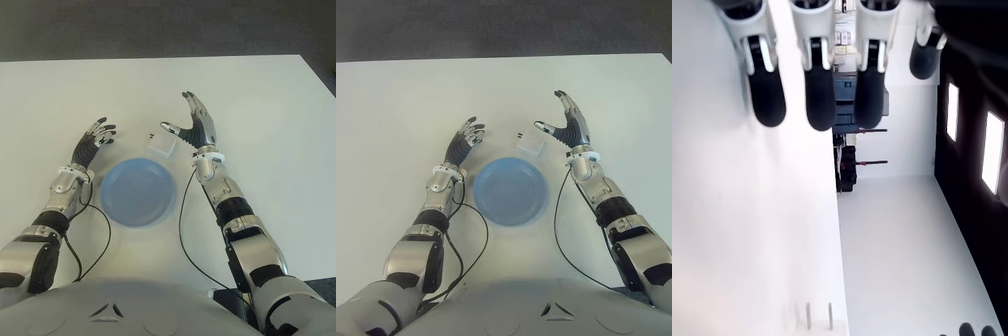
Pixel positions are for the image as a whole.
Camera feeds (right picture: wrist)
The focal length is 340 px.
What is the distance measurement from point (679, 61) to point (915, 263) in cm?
356.0

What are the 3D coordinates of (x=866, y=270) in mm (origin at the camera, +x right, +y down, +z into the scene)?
(259, 1026, 3287)

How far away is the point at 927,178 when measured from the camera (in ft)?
15.961

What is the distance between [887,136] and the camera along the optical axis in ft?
15.330

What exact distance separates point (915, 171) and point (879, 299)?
94.10 inches

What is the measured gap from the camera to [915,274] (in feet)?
10.645

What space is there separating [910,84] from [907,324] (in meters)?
2.907

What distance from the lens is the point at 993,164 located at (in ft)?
11.175

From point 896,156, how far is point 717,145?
482.8 cm

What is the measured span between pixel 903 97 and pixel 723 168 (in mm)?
4428

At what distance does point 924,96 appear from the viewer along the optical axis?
431.6 centimetres

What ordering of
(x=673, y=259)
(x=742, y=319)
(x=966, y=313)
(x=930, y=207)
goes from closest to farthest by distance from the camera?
(x=673, y=259)
(x=742, y=319)
(x=966, y=313)
(x=930, y=207)

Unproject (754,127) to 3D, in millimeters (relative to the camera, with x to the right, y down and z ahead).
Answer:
(-32, -15, 122)

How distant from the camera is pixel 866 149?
4799 millimetres

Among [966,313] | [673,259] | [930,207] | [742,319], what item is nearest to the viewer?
[673,259]

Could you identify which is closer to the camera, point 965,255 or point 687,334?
point 687,334

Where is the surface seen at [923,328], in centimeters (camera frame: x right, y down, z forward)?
(73.3, 144.1, 270.8)

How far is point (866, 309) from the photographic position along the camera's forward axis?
2.891 meters

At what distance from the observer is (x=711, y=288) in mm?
81

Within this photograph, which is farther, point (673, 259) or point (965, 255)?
point (965, 255)

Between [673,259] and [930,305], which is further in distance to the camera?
[930,305]

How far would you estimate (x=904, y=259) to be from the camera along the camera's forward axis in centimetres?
342.8

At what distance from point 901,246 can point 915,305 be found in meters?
0.795
